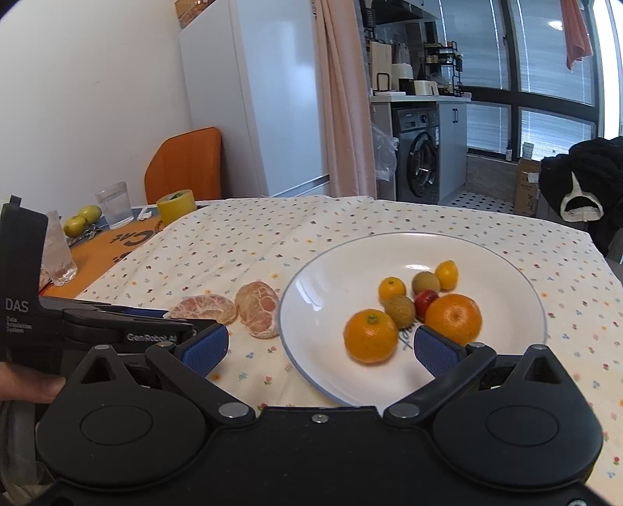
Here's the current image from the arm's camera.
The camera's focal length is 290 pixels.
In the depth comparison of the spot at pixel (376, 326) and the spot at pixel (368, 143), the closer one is the spot at pixel (376, 326).
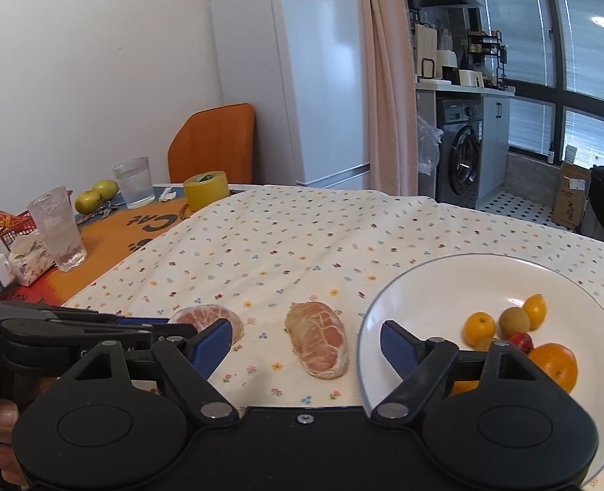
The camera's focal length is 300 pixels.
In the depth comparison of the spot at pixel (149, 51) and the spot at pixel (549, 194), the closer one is the spot at pixel (149, 51).
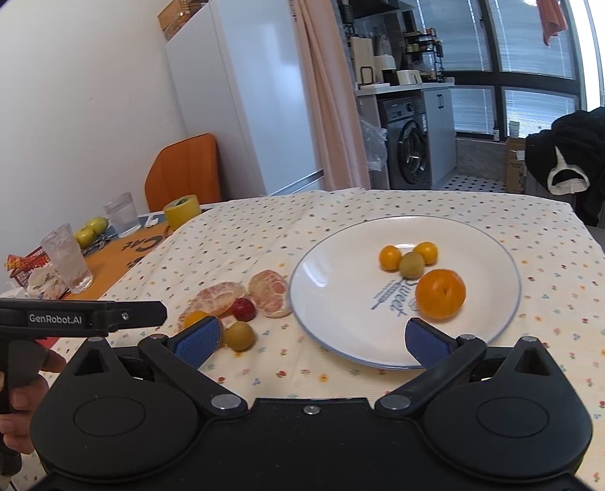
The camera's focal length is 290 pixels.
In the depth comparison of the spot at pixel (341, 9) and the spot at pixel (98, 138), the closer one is the spot at pixel (98, 138).
